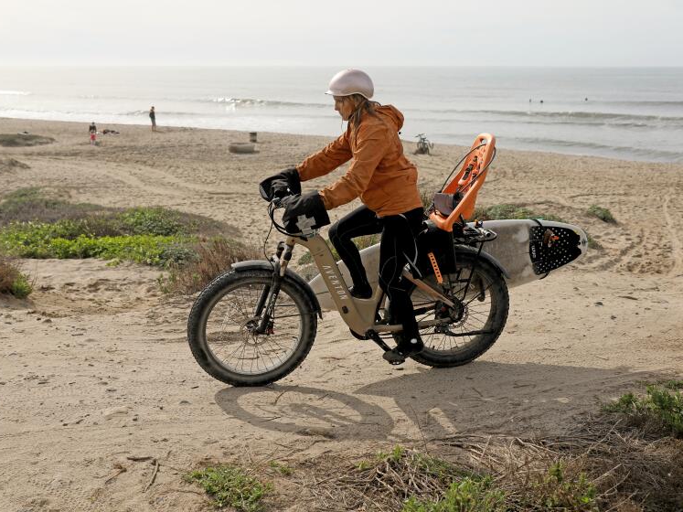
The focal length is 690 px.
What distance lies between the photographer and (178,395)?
4862 mm

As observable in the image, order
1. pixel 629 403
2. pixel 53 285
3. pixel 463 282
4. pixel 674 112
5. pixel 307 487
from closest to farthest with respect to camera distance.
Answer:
pixel 307 487 → pixel 629 403 → pixel 463 282 → pixel 53 285 → pixel 674 112

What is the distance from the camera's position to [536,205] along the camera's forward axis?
14.7m

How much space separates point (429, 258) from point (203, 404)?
1920mm

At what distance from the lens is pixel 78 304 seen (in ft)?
25.6

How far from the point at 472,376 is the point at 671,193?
14836 millimetres

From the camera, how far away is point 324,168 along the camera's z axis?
519 centimetres

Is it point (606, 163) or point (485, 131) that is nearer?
point (606, 163)

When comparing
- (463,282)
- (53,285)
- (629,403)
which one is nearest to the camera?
(629,403)

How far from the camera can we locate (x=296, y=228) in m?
4.71

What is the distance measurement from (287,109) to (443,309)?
6767 centimetres

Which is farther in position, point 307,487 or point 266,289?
point 266,289

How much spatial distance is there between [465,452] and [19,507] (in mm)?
2371

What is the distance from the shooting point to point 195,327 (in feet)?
15.9

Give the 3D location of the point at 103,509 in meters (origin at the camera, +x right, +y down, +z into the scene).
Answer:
(-1.17, 1.25, 3.40)

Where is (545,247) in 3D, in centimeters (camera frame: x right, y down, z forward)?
(181, -8, 620)

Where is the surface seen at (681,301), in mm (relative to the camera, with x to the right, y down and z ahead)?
(3556, 473, 7327)

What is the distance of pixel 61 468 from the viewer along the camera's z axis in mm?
3749

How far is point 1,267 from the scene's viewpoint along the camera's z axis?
7.25 meters

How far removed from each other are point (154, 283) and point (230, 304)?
3.98 m

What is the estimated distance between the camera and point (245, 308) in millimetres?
5069

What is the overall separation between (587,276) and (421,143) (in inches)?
802

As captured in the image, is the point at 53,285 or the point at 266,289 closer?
the point at 266,289
